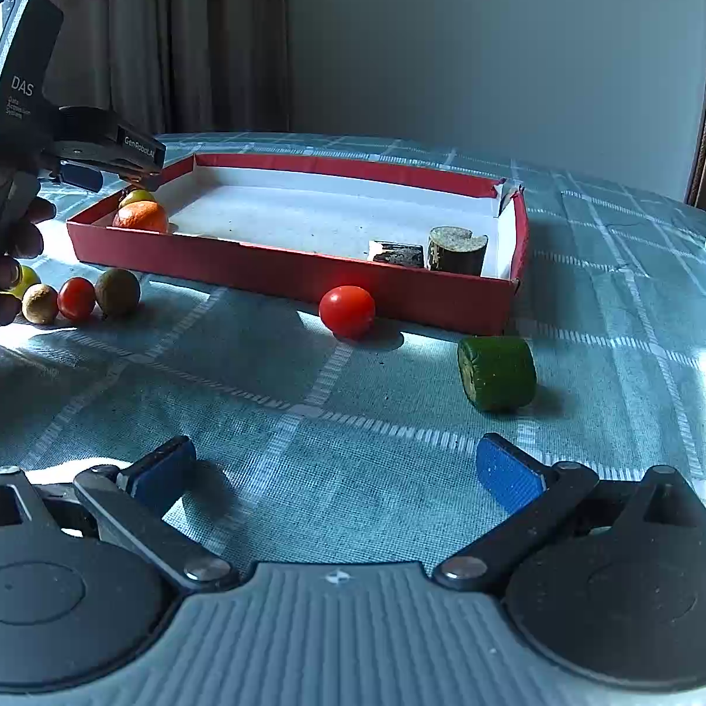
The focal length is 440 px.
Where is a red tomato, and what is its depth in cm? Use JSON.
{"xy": [346, 312], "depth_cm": 21.4}
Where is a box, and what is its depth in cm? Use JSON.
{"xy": [294, 264], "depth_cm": 23.1}
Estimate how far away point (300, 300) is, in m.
0.25
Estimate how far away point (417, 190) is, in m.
0.37
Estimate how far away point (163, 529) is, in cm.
6.6
